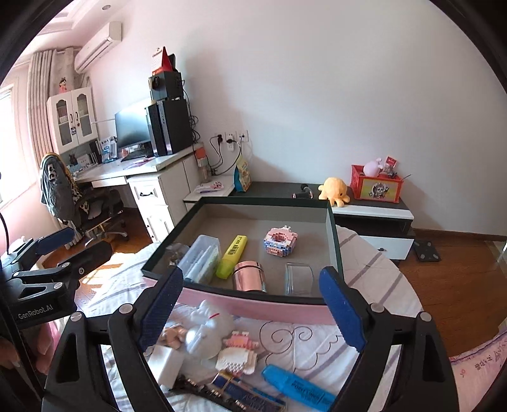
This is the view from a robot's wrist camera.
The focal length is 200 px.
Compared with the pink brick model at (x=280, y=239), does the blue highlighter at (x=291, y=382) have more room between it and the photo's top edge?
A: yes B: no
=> A
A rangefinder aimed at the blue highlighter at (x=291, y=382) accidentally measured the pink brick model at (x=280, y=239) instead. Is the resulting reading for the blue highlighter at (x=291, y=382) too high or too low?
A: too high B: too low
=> A
